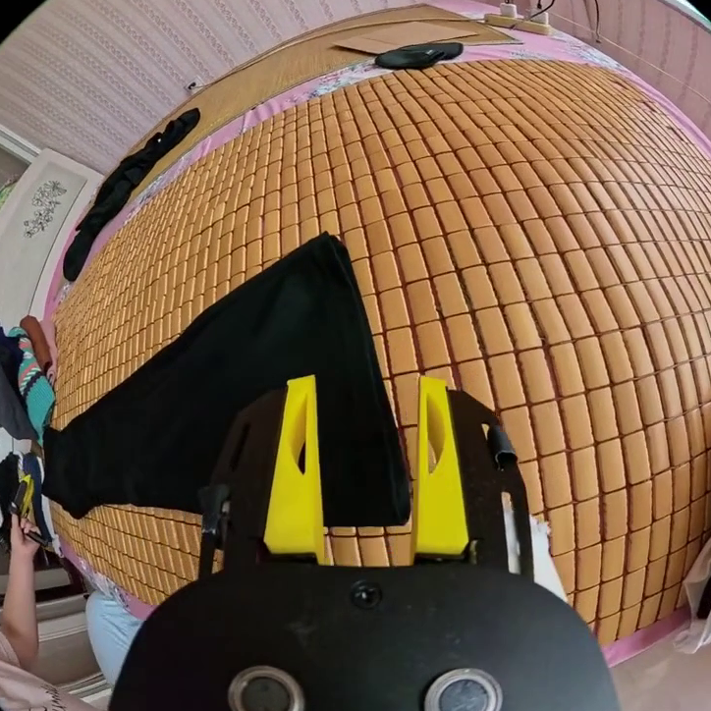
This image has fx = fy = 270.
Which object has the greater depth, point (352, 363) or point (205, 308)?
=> My answer is point (205, 308).
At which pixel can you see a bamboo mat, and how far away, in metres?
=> (523, 222), 0.212 m
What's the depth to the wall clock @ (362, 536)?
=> I can't find the wall clock in this picture.
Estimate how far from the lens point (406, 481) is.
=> It's roughly 0.192 m from the lens.
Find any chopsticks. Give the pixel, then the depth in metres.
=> I can't see the chopsticks here.
